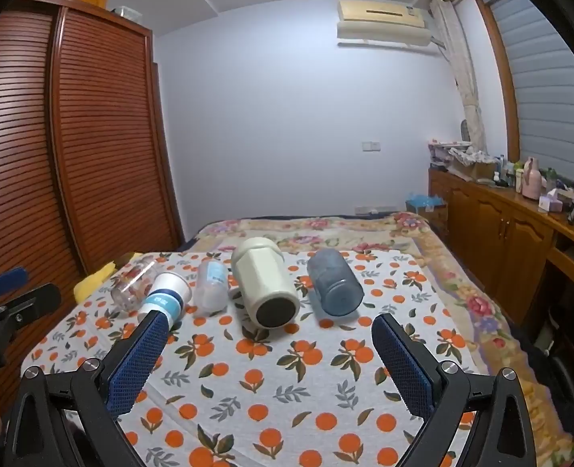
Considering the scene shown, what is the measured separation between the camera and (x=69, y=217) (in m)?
0.65

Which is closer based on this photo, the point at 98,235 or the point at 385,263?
the point at 385,263

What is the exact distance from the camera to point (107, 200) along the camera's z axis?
868 mm

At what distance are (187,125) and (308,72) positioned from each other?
1276 mm

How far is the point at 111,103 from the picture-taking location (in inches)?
32.69

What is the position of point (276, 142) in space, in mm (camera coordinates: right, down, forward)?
(-88, -836, 2161)

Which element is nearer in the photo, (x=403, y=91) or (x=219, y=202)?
(x=403, y=91)

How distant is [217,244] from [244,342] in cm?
100.2

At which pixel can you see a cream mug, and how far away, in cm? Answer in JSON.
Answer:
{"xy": [267, 283], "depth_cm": 31.2}

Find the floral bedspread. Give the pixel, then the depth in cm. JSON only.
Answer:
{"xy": [316, 225], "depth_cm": 147.8}

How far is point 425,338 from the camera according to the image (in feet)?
0.90

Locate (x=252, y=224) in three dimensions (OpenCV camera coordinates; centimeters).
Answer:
(-21.6, -5.8, 152.1)

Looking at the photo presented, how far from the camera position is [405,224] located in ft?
4.32

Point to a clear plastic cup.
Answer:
(211, 285)

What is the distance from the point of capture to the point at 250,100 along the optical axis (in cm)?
203.2

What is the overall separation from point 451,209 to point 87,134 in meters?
2.39

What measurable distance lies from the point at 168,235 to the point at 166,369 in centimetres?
125.0

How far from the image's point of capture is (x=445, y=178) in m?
1.75

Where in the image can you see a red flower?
(478, 304)

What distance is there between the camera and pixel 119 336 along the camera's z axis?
0.980 ft

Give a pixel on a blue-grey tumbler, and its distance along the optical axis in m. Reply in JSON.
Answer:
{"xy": [334, 283], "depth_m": 0.328}

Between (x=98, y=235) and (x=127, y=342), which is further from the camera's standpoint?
(x=98, y=235)
